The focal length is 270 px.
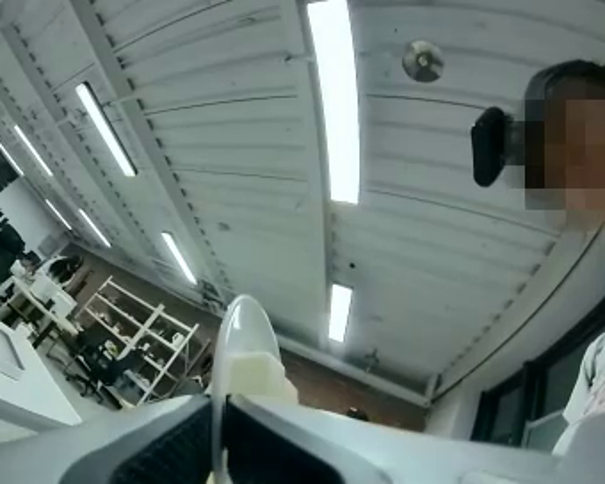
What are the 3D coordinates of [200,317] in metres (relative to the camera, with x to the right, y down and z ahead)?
(-1.412, 1.078, 3.503)

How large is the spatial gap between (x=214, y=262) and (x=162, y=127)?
5.694 ft

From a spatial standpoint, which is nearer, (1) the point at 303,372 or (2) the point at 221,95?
(2) the point at 221,95

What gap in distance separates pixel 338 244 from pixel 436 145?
3.312 ft

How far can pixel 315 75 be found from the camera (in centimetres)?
119.1

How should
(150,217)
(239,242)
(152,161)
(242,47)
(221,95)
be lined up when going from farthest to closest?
(150,217)
(239,242)
(152,161)
(221,95)
(242,47)

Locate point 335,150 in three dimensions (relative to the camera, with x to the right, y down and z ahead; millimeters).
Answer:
(159, -415, 1245)

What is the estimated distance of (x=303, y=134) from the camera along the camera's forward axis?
1.587 meters

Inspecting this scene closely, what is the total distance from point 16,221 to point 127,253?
6.052 ft

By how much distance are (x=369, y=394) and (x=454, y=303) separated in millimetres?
1651

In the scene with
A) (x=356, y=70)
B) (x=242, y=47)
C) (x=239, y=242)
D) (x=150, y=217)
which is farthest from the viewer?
(x=150, y=217)

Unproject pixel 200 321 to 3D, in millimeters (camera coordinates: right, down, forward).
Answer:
(-1400, 1121, 3469)

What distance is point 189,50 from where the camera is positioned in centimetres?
137.8

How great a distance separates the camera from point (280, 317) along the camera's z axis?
11.525 feet

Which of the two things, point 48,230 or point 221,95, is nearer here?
point 221,95

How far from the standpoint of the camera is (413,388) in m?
2.931

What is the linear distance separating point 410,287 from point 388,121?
126.6 cm

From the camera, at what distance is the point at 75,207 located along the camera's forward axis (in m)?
3.027

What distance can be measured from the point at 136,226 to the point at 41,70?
2339 mm

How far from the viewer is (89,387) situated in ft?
7.059

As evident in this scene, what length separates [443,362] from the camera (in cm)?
259.6

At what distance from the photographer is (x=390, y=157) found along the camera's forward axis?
149.5 cm
